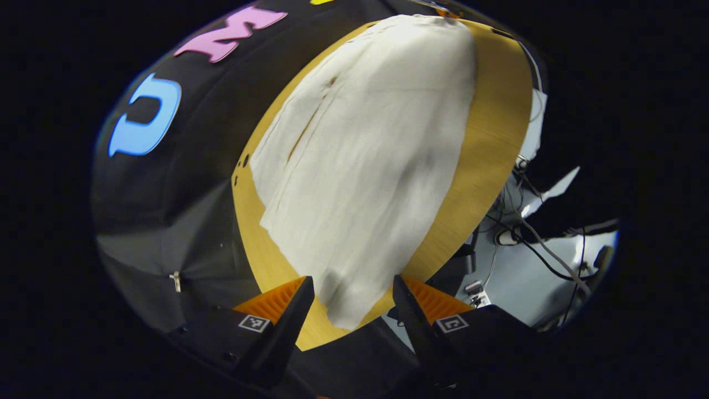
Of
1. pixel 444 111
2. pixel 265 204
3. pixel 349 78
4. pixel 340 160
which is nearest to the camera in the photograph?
pixel 444 111

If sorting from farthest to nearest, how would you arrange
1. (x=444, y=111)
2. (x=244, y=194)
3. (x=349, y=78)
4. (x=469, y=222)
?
(x=244, y=194), (x=349, y=78), (x=444, y=111), (x=469, y=222)

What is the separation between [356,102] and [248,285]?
0.817 metres

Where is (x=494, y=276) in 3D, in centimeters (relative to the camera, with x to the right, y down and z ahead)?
(74.8, 44.4, 63.6)

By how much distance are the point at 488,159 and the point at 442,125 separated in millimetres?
61

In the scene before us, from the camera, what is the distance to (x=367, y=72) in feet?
0.751

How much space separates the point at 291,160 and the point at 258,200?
149mm

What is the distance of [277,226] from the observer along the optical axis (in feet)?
0.957

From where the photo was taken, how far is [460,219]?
12.4 cm

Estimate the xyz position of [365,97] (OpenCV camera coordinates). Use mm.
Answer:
(17, -175, 218)

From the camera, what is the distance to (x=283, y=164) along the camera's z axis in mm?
318

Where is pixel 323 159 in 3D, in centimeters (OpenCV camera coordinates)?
(-4.4, -7.1, 24.5)

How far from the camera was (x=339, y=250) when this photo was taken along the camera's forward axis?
0.639 feet

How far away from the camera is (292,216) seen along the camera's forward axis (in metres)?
0.266

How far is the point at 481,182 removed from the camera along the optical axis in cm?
11.8

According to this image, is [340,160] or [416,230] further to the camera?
[340,160]

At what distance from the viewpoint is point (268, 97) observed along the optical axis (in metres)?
0.519

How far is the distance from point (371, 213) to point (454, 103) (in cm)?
16.5

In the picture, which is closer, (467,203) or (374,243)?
(467,203)

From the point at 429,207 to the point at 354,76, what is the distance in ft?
0.968

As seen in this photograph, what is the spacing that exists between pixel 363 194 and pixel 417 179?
6.2cm

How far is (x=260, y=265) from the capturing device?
1.040 feet

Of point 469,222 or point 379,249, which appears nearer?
point 469,222
